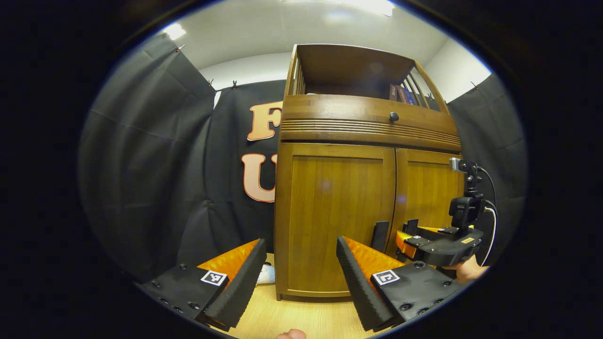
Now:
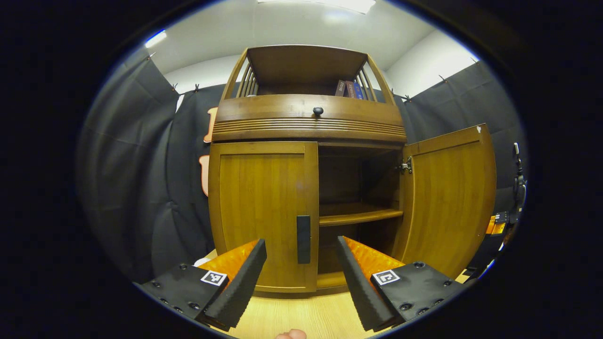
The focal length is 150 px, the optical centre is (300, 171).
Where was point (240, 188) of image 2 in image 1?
[315, 192]
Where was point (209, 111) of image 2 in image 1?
[251, 108]
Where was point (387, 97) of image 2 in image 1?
[440, 105]
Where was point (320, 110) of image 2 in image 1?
[395, 115]
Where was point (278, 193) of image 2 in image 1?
[356, 199]
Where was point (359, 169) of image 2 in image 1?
hidden
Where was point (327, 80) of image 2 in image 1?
[377, 84]
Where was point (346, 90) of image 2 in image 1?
[399, 94]
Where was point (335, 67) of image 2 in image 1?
[385, 71]
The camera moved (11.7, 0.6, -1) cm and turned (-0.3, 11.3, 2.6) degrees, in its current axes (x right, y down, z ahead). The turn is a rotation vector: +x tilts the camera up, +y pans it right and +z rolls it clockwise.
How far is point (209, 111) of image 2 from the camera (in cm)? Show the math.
In image 1: (251, 108)
Lens distortion: too large to triangulate
Estimated depth ≈ 88.9 cm
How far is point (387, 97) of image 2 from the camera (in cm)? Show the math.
In image 1: (440, 105)
Lens distortion: too large to triangulate
Estimated depth ≈ 40.6 cm
